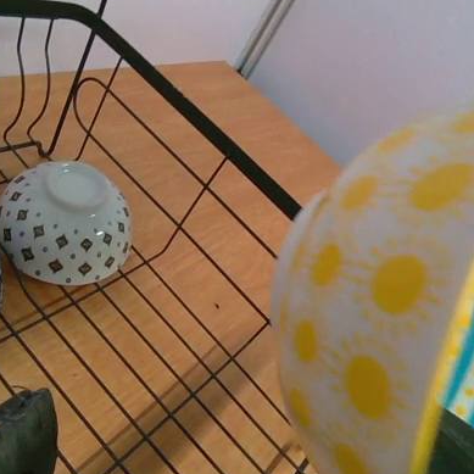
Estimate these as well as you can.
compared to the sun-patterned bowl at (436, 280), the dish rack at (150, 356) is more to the left in this shot.
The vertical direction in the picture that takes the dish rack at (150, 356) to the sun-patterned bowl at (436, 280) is up.
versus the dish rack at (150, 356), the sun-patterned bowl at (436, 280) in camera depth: closer
